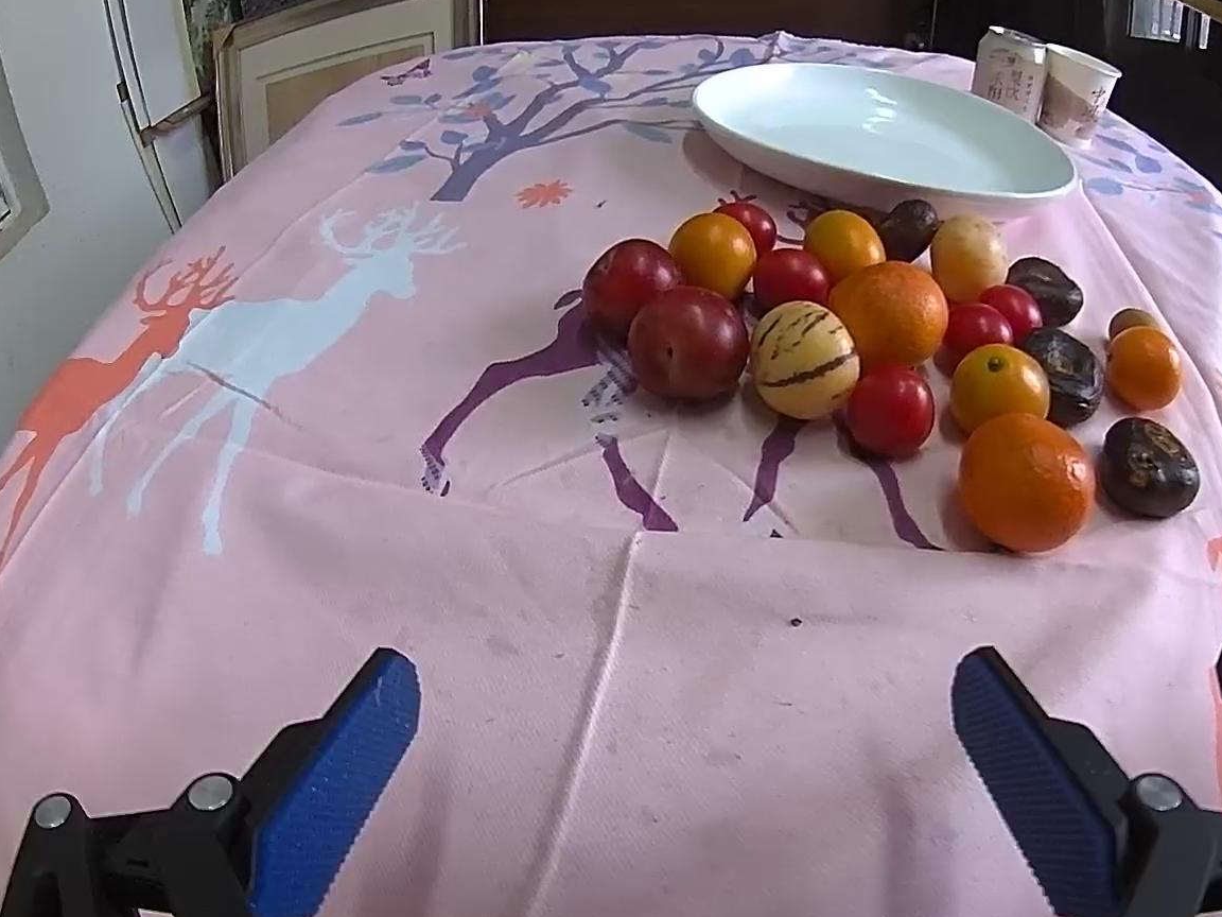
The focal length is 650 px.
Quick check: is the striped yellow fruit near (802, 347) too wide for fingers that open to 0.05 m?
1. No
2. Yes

1

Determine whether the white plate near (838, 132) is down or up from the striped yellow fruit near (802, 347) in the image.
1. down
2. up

2

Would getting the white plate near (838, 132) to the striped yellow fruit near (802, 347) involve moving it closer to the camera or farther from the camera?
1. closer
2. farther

1

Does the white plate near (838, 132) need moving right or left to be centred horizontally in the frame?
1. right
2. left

2

